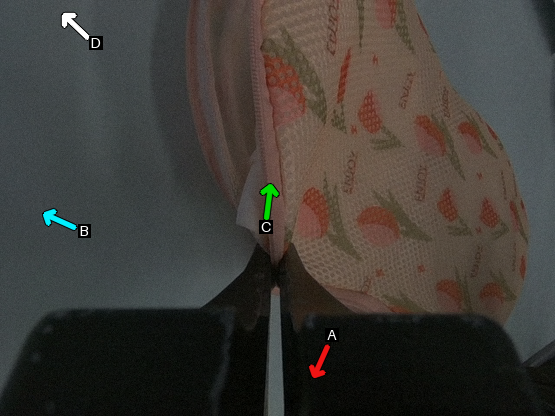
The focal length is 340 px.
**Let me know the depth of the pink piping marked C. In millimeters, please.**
119

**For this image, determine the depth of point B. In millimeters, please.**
125

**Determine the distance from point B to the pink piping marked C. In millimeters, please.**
84

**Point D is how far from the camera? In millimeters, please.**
124

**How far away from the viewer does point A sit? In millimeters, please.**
33

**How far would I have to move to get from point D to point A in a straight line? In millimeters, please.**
150

